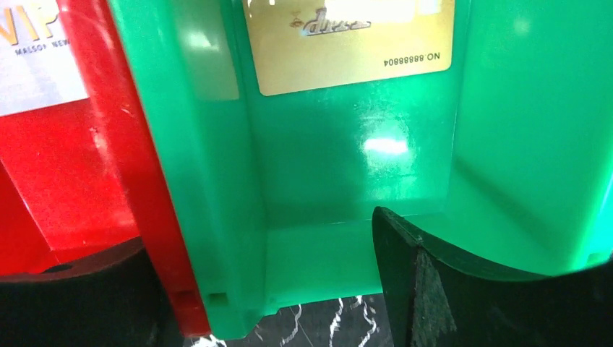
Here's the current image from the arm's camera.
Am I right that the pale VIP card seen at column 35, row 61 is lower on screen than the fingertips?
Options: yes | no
no
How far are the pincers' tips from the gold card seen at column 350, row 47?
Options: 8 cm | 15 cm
8 cm
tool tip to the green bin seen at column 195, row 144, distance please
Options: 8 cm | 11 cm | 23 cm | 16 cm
8 cm
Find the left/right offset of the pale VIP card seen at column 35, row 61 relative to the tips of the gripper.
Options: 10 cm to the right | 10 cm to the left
10 cm to the left
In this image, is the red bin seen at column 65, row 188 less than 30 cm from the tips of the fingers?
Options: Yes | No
Yes
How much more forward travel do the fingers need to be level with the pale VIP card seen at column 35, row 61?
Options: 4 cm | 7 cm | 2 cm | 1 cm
4 cm
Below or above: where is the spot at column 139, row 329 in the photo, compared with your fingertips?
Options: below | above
below
